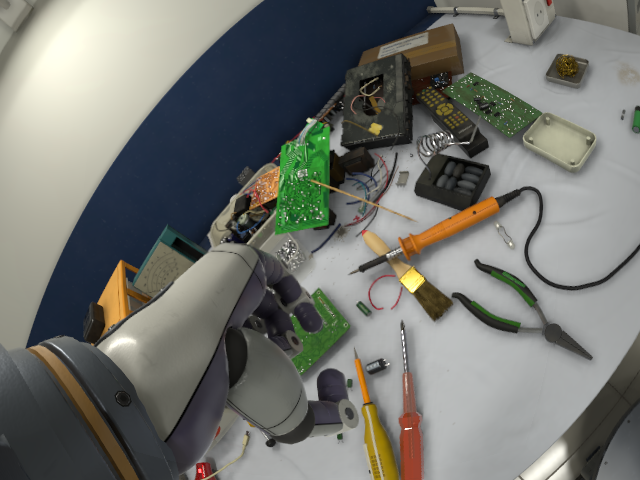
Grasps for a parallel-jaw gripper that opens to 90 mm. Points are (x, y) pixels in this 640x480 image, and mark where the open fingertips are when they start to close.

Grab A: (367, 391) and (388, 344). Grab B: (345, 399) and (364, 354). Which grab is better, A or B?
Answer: A

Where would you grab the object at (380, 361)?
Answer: [[374, 353], [383, 380]]

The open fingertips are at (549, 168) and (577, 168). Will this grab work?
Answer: No

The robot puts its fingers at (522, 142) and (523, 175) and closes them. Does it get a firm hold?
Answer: No

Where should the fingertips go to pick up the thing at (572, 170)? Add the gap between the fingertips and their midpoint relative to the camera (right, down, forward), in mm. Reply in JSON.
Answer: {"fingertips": [[561, 156], [564, 180]], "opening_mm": 39, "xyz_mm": [309, -91, 291]}

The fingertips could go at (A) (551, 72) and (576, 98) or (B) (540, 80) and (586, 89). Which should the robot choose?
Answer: B

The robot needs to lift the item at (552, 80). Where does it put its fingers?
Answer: [[540, 80], [586, 89]]

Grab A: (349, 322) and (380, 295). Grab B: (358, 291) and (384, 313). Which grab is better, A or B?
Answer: A

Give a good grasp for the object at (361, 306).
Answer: [[347, 323], [383, 295]]

